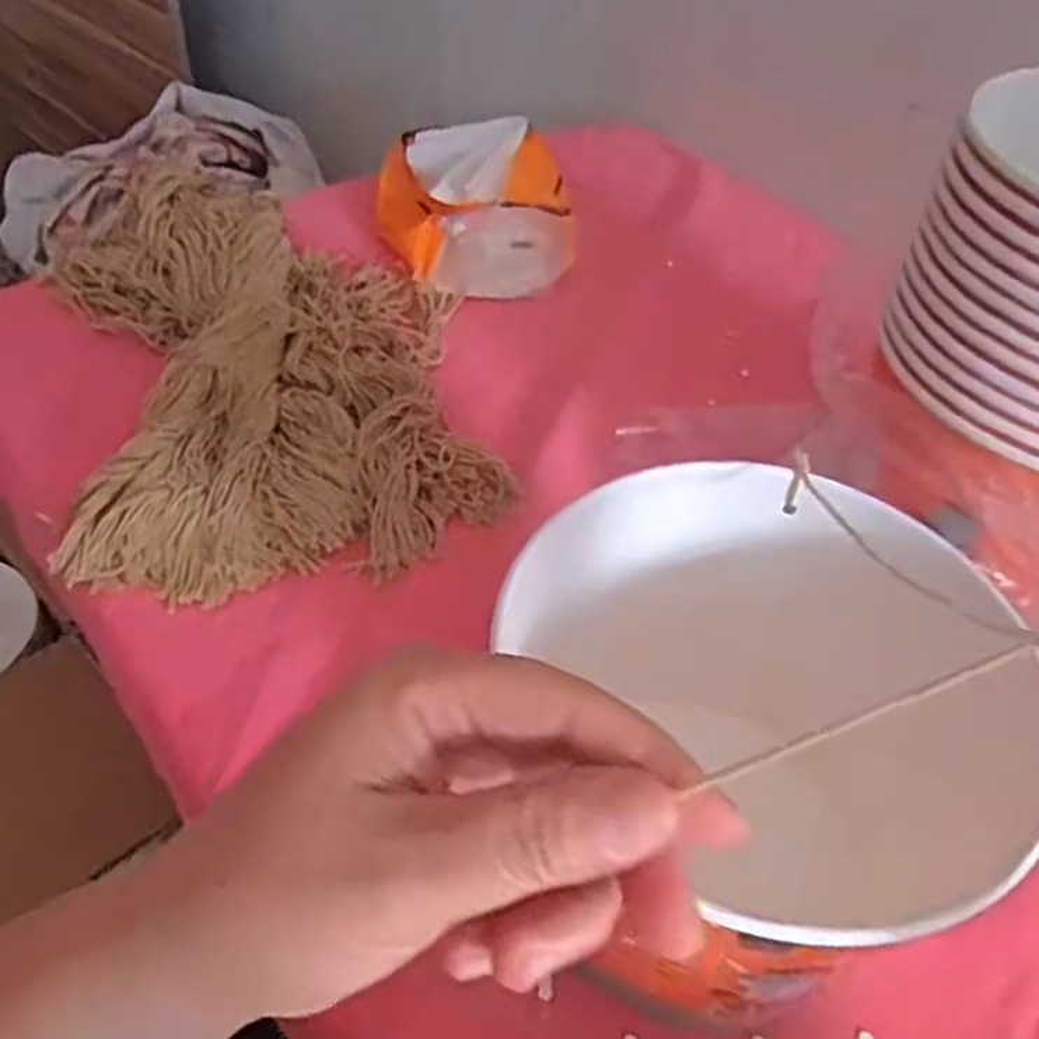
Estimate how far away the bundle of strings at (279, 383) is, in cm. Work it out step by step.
Edge pixels: (76, 497), (514, 497)
True size ≈ 25.3 cm
Apparent size = 514 − 76 = 438 px
Focal length ≈ 930 px
Depth = focal length × true size / apparent size = 930 × 25.3 / 438 = 53.7 cm
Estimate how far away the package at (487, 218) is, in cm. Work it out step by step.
Edge pixels: (375, 206), (572, 208)
True size ≈ 13.6 cm
Apparent size = √((572 − 375)² + (208 − 206)²) = 197 px
Depth = focal length × true size / apparent size = 930 × 13.6 / 197 = 64.2 cm
